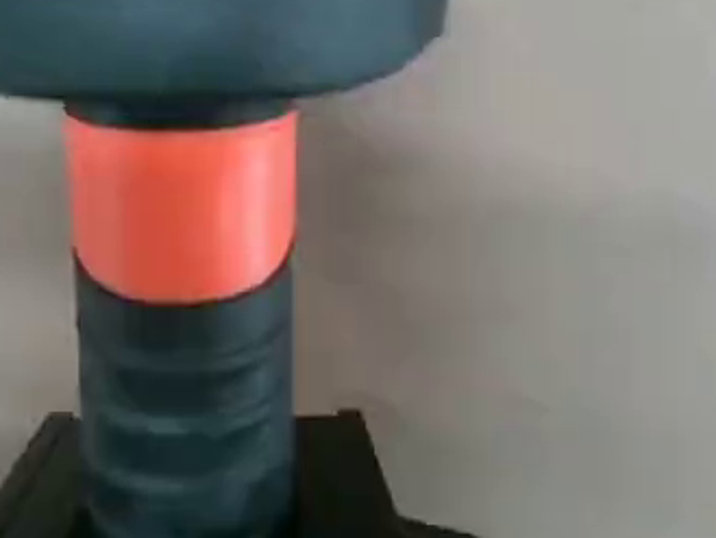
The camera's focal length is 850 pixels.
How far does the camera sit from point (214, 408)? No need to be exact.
4in.
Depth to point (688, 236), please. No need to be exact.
8in.
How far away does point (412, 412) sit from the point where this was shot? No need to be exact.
8in.
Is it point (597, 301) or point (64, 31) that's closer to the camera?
Point (64, 31).
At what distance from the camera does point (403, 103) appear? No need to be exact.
7in.
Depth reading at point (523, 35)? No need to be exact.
7in.
